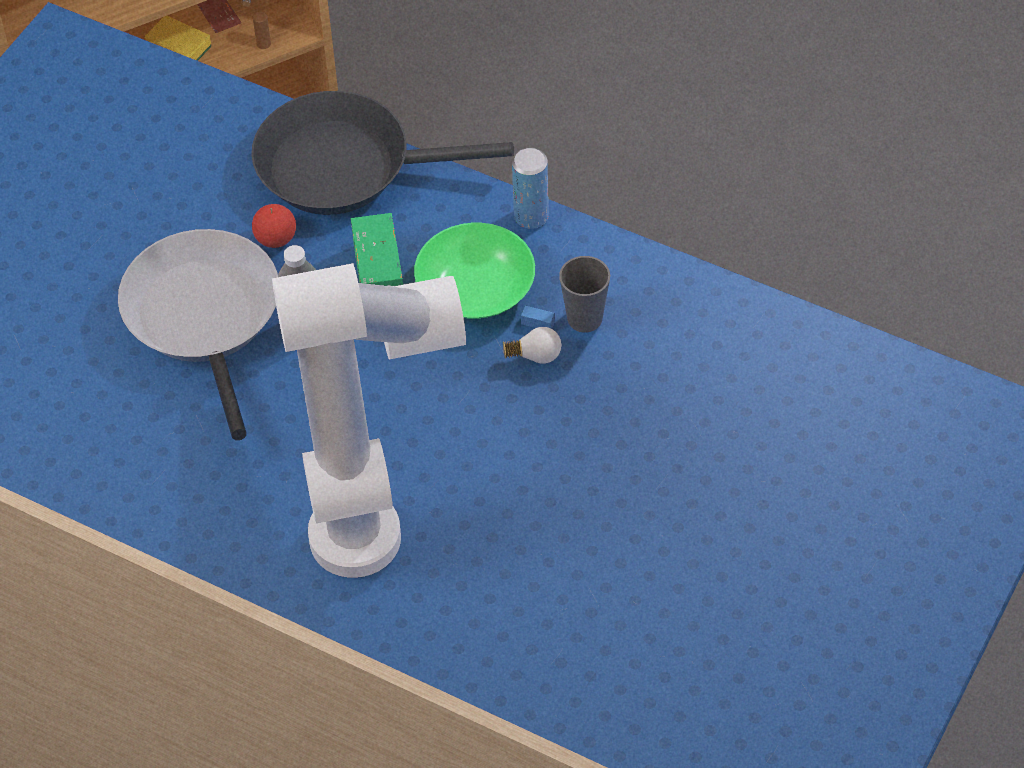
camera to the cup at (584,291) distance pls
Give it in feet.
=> ~12.7 feet
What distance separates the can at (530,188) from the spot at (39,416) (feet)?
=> ~2.6 feet
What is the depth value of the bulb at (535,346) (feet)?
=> ~12.4 feet
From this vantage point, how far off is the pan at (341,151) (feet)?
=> ~13.4 feet
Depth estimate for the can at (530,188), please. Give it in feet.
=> ~12.8 feet
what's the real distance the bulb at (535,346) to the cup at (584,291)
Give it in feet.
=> ~0.4 feet
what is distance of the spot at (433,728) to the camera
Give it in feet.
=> ~11.3 feet
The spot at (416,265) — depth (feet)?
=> ~12.8 feet
